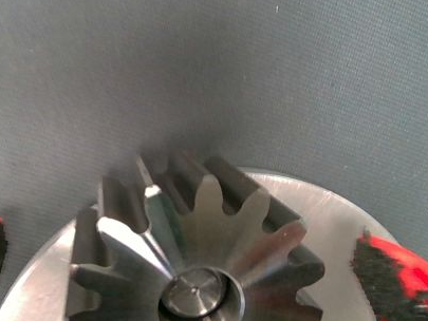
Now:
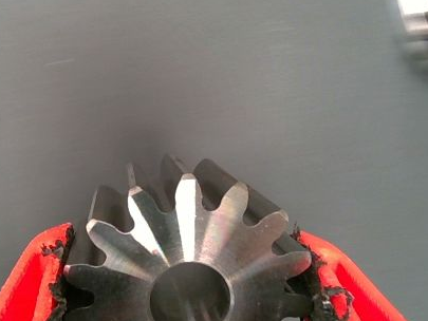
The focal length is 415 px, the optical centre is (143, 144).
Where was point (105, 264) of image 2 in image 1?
moved
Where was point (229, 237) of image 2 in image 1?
moved
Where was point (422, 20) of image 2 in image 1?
out of view
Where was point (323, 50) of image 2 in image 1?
out of view
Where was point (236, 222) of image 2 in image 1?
moved
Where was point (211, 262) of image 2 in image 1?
moved
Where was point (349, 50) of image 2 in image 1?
out of view
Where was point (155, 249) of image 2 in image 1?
moved
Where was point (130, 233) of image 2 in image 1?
moved
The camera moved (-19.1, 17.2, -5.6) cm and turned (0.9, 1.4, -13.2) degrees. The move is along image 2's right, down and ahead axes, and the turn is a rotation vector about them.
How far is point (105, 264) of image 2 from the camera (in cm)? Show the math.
Same point in image 1: it moved, so can't triangulate
Estimated depth ≈ 7.7 cm
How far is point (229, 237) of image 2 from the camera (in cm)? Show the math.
Same point in image 1: it moved, so can't triangulate
Estimated depth ≈ 7.7 cm
